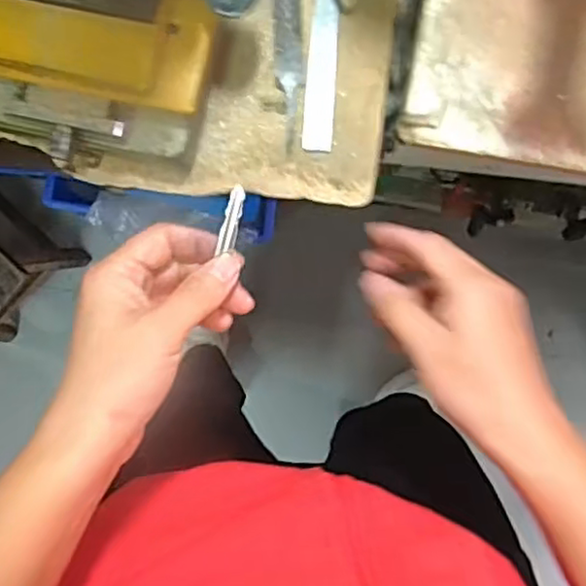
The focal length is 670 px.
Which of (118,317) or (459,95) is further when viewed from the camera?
(459,95)

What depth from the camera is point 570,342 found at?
1.253 m

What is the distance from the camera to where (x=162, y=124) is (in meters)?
0.441

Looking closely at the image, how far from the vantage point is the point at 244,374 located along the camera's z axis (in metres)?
1.253

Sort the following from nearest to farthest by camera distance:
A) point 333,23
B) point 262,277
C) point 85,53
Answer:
point 85,53, point 333,23, point 262,277

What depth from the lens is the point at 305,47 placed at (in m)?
0.483

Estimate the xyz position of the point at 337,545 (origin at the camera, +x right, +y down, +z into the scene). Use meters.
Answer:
(0.018, 0.109, 0.301)

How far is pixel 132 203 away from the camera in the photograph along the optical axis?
34.55 inches

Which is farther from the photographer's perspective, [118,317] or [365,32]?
[365,32]

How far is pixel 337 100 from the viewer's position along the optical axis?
48.5 centimetres

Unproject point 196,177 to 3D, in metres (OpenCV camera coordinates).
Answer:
(-0.073, -0.087, 0.492)

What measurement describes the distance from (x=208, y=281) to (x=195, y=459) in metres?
0.860

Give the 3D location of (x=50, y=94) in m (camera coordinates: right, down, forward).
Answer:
(-0.158, -0.129, 0.411)

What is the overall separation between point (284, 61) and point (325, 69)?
0.031 meters

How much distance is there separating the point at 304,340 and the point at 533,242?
0.429 m

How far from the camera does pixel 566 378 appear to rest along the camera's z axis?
1270 millimetres

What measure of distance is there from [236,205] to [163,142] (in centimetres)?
16.3

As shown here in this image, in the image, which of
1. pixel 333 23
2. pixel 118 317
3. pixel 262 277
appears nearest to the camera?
pixel 118 317

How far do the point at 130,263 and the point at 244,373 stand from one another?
0.969 m

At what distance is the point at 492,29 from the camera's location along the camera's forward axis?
357mm

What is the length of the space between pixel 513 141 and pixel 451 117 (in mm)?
34

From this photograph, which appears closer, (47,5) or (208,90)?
(47,5)

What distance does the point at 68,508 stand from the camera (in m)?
0.268
